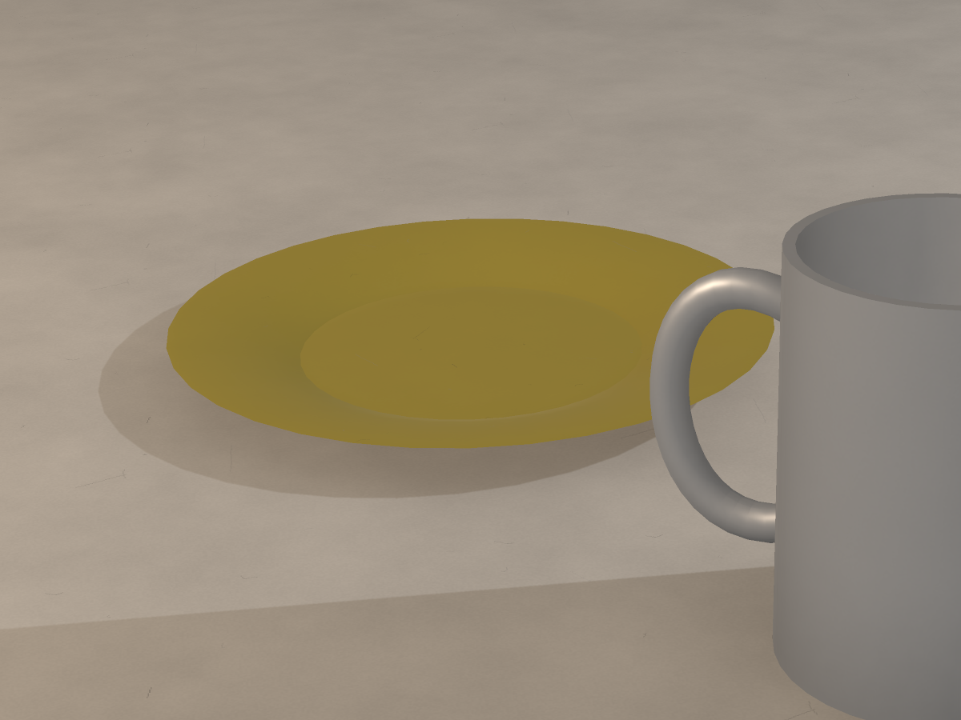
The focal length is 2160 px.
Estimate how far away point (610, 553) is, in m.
0.577
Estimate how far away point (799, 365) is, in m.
0.483
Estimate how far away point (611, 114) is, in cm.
95.1
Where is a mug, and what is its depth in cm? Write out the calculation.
Pixel: (848, 450)
Opposite edges: (805, 218), (805, 691)
Apparent span = 691 - 218 = 473 px
Physical span ≈ 11.2 cm
Depth = focal length * physical span / apparent span = 2160 * 11.2 / 473 = 51.1 cm
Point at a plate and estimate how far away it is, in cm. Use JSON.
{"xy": [454, 333], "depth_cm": 71.2}
